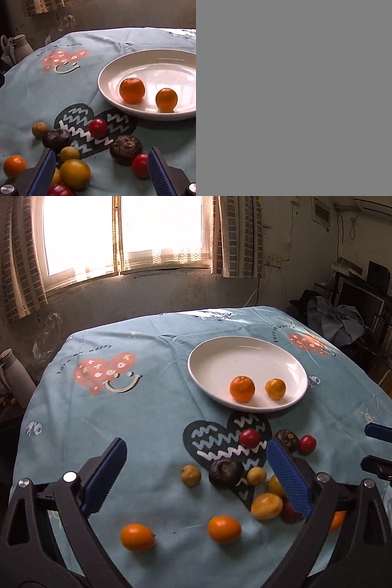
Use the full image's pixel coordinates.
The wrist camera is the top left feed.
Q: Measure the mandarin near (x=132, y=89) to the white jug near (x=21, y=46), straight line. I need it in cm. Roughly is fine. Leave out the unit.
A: 97
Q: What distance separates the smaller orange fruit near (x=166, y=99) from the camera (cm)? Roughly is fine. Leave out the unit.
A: 28
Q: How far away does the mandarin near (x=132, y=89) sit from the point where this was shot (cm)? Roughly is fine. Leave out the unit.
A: 32
